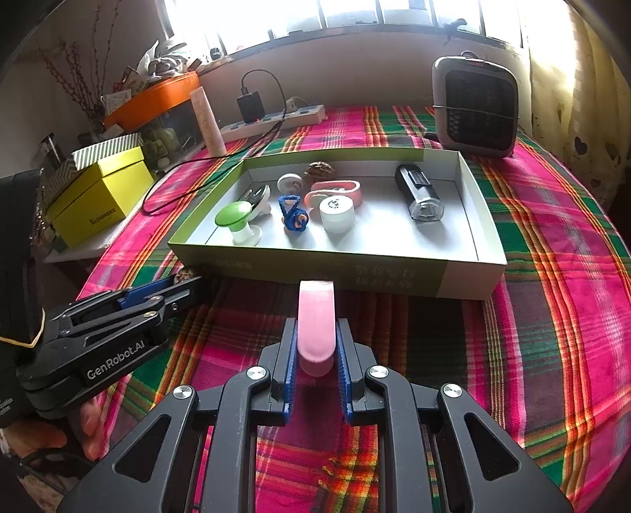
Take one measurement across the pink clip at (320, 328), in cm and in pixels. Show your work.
Physical size ≈ 1.7 cm
Edges: (297, 328), (335, 328)
Apparent size = 335 − 297 = 38 px
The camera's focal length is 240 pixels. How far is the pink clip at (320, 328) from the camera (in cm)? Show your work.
Depth = focal length × physical size / apparent size = 240 × 1.7 / 38 = 10.7 cm
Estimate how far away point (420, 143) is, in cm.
28.2
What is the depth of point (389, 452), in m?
0.046
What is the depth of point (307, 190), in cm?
23.5
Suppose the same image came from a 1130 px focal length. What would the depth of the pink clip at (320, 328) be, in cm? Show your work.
Depth = focal length × physical size / apparent size = 1130 × 1.7 / 38 = 50.6 cm
